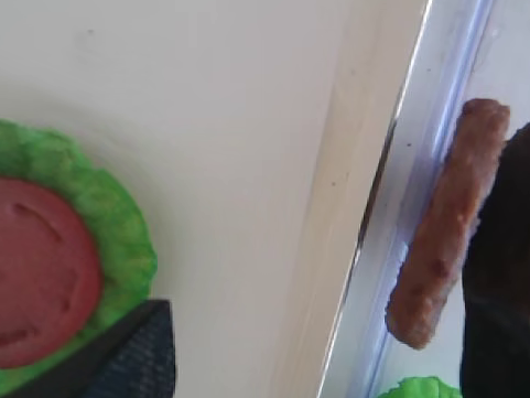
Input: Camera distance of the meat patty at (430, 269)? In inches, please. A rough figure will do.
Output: ~6 inches
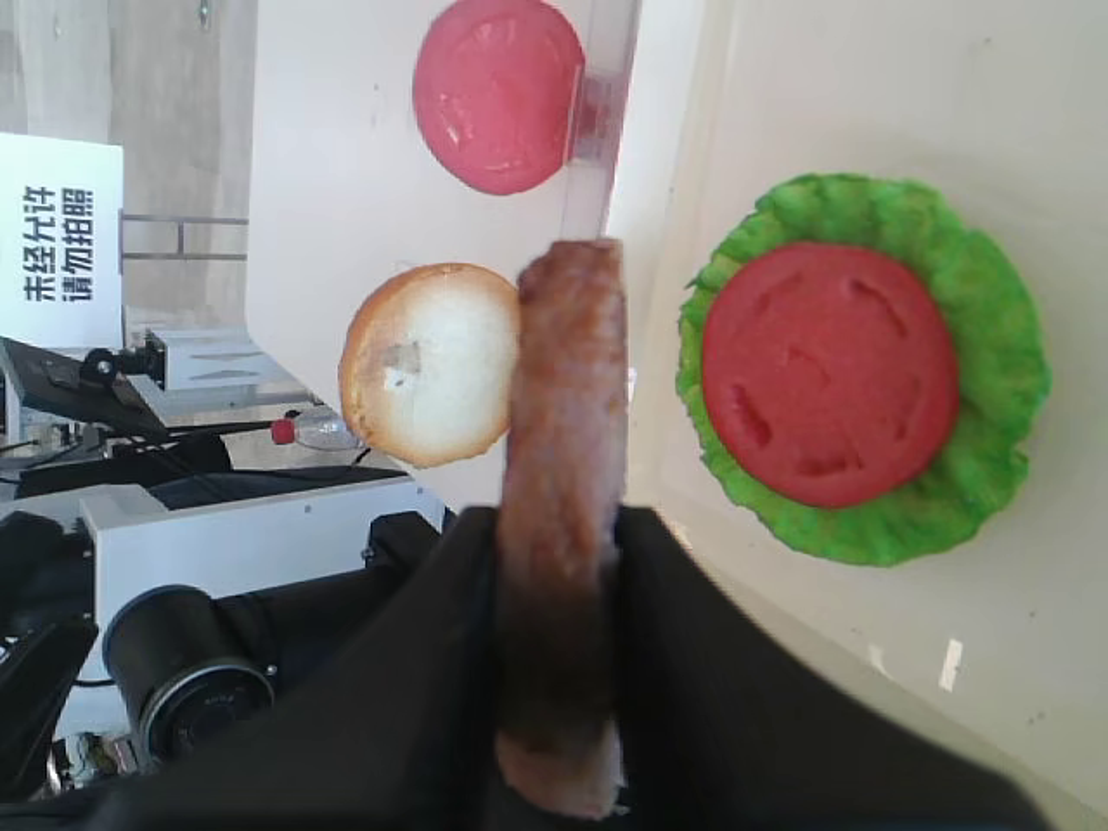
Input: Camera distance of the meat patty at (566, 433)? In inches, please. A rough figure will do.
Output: ~4 inches
